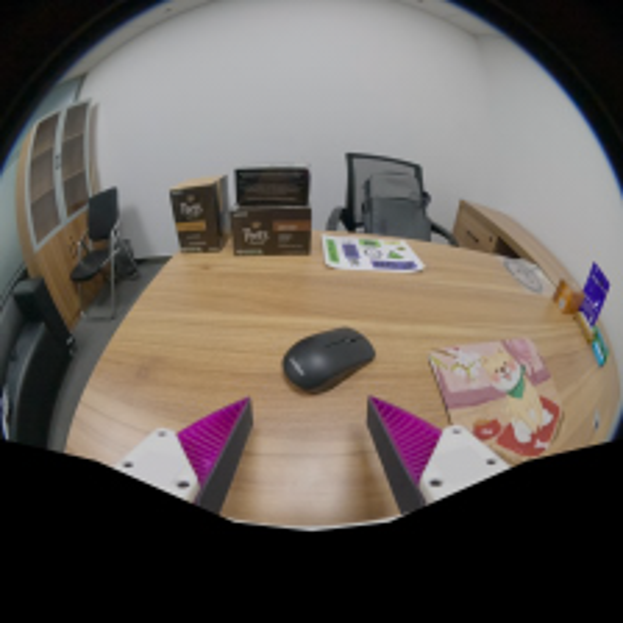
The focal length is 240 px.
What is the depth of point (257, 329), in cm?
31.2
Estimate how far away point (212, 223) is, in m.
0.421
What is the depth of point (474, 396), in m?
0.235
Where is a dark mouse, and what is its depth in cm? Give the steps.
Pixel: (315, 365)
Edge pixels: (315, 334), (338, 381)
Apparent size = √((338 − 315)² + (381 − 334)²) = 52 px
Real size ≈ 5.7 cm
Depth = focal length × real size ÷ apparent size = 240 × 5.7 ÷ 52 = 26.3 cm
